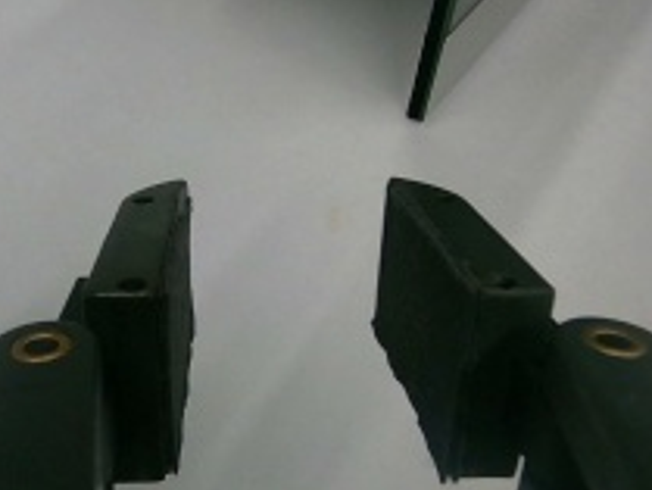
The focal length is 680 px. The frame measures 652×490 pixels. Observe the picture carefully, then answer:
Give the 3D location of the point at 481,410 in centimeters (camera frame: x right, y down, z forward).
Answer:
(1.8, 2.0, 8.2)

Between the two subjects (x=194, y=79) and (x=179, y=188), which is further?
(x=194, y=79)

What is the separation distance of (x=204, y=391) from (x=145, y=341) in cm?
7.2

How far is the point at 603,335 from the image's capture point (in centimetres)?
7.8

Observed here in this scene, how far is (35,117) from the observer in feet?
0.55

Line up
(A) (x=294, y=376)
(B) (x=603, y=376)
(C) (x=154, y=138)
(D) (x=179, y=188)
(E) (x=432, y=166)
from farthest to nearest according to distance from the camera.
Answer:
(E) (x=432, y=166), (C) (x=154, y=138), (A) (x=294, y=376), (D) (x=179, y=188), (B) (x=603, y=376)

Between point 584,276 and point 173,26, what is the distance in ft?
0.44

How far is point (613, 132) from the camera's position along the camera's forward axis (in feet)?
0.73

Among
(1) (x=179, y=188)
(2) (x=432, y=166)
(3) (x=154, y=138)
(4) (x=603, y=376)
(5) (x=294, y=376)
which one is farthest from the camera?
(2) (x=432, y=166)

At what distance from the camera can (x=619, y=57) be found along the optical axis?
0.24 meters

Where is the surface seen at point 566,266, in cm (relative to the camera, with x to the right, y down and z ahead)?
(6.4, 0.6, 19.2)

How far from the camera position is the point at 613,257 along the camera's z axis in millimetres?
198

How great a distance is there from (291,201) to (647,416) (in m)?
0.12

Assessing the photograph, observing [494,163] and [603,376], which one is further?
[494,163]

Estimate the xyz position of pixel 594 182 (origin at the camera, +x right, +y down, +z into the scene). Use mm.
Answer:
(78, -18, 211)

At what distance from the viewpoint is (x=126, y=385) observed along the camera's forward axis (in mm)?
79

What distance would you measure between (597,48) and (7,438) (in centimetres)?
23.3

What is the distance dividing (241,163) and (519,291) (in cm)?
11.3

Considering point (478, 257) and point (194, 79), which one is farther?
point (194, 79)

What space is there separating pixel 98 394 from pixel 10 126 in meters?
0.12

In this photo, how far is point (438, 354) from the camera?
86 mm

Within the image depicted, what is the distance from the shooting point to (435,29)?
19.2cm

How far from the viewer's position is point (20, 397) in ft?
0.21
